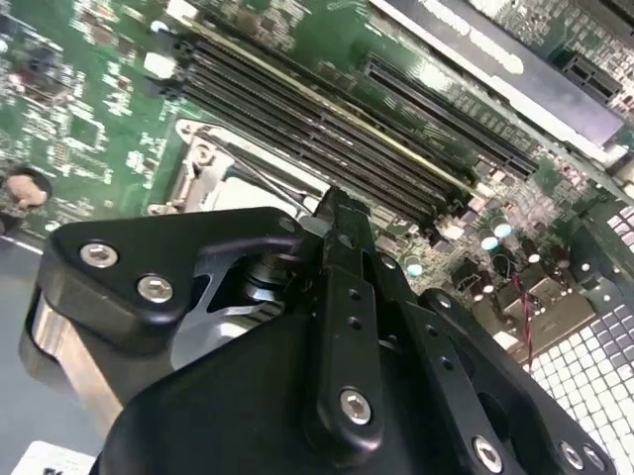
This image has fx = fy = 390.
**Question:** Range to the spot at (x=499, y=340)? (in cm)
**Answer:** 21.6cm

**Question:** what is distance of the spot at (x=457, y=223) to the camera
(in cm)
**Answer:** 18.6cm

**Question:** Is the spot at (x=212, y=193) farther from the camera than the spot at (x=311, y=259), or is it the other way around?
**Answer:** the spot at (x=212, y=193)

**Question:** How far does the camera sit from the spot at (x=238, y=393)? (in cm)
**Answer:** 6.3cm

**Question:** Less than 20cm between the lens and the spot at (x=409, y=429)?
**Answer:** yes

**Question:** What's the 3D distance the spot at (x=499, y=340) to the spot at (x=409, y=429)? (in cm)
**Answer:** 17.0cm

**Question:** Camera-to-spot at (x=630, y=88) range? (in cm)
**Answer:** 15.7cm

